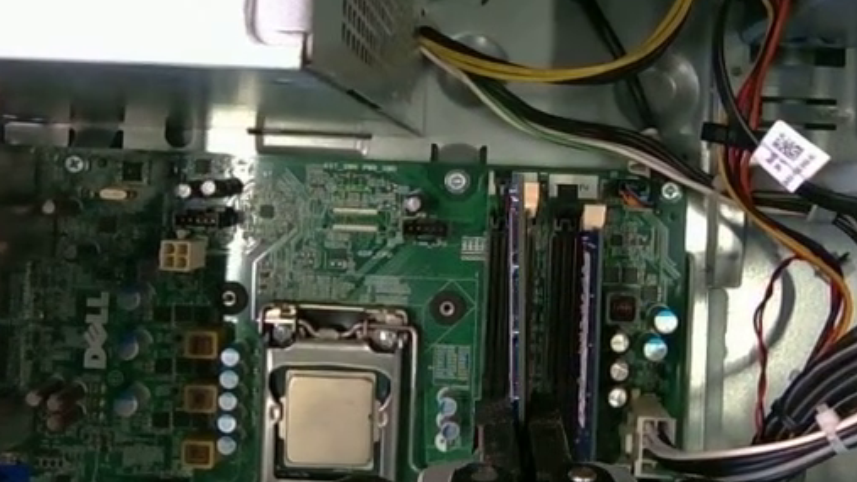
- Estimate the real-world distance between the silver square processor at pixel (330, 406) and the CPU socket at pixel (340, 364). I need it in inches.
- 0.6 in
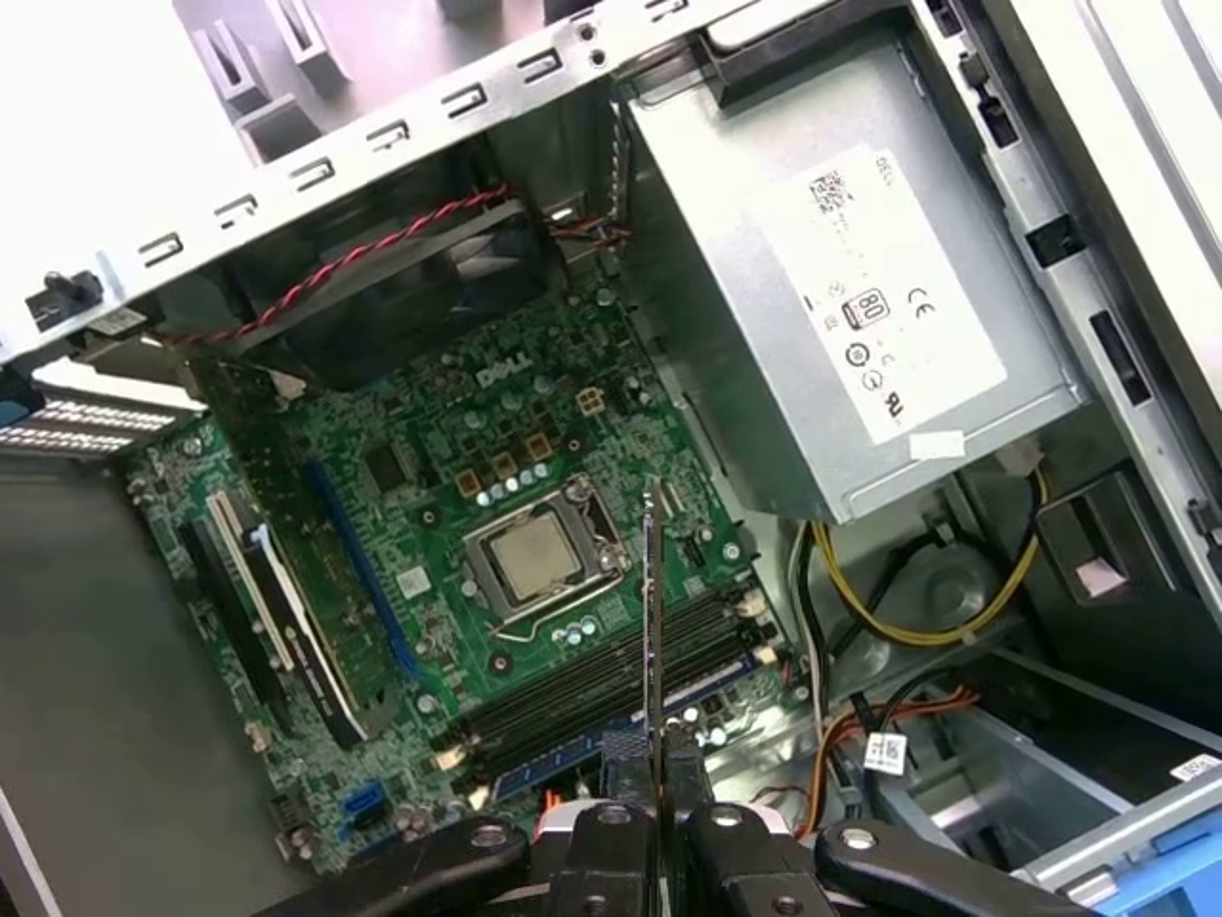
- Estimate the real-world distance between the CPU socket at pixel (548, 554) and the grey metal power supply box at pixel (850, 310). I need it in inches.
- 7.2 in
